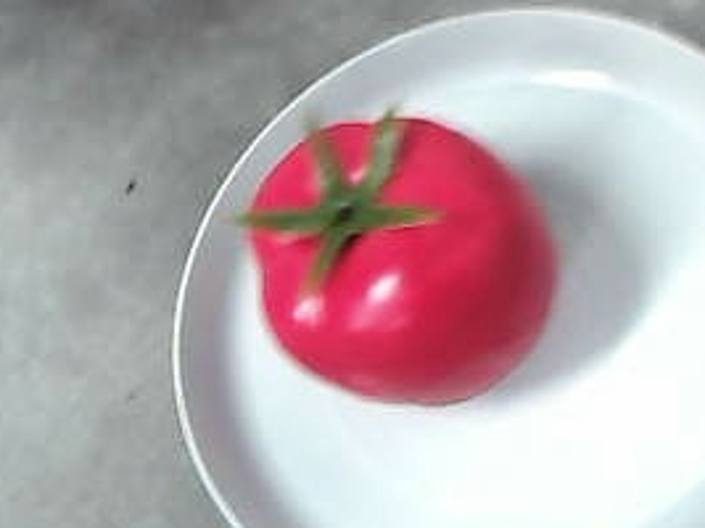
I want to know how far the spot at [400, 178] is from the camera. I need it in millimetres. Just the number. 303
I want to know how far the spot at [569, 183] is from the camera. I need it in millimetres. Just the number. 352
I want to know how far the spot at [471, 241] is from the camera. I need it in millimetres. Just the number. 295
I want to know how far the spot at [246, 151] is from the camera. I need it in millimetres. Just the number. 376
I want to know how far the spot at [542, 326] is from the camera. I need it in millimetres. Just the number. 315
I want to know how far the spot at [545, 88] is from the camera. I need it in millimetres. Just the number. 365
